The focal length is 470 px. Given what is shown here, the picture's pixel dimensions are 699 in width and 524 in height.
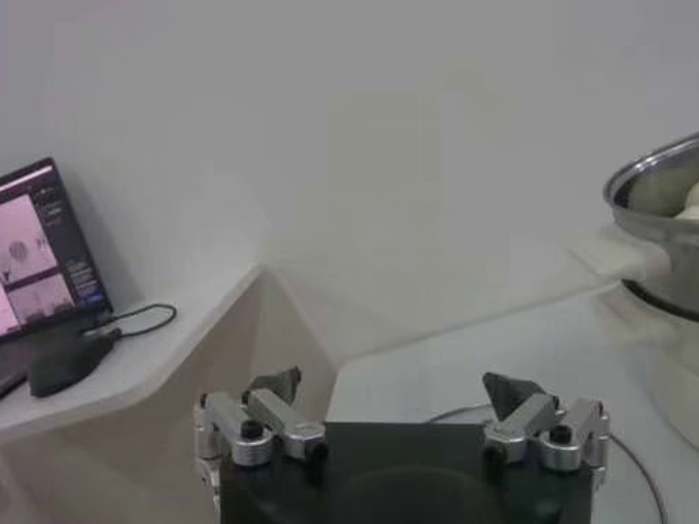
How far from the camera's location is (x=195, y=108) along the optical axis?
27.84 inches

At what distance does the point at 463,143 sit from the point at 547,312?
10.77 inches

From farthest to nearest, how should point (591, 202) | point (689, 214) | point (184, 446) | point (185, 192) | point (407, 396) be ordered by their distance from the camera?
point (184, 446)
point (185, 192)
point (591, 202)
point (407, 396)
point (689, 214)

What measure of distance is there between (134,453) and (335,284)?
1.655ft

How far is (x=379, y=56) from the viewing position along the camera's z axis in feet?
2.123

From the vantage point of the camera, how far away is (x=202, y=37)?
678 millimetres

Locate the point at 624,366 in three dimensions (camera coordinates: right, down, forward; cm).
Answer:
(30.5, 11.6, 50.1)

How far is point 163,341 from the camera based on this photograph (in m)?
0.530

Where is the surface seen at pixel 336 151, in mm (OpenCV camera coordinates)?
(-18, -161, 691)

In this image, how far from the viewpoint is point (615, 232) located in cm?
36.6

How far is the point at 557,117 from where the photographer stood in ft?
2.074

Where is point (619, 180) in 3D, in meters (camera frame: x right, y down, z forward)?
(0.250, -0.076, 0.421)

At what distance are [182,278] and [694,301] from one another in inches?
27.34

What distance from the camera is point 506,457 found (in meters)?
0.146

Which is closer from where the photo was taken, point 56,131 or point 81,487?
point 56,131

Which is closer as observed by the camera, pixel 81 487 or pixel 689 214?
pixel 689 214

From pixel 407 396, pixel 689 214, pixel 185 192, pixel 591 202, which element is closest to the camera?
pixel 689 214

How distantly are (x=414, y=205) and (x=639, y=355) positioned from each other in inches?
13.75

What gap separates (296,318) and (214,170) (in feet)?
0.860

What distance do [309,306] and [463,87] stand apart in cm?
39.8

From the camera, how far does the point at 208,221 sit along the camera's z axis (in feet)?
2.456

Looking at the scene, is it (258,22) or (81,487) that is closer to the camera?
(258,22)

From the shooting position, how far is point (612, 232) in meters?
0.368
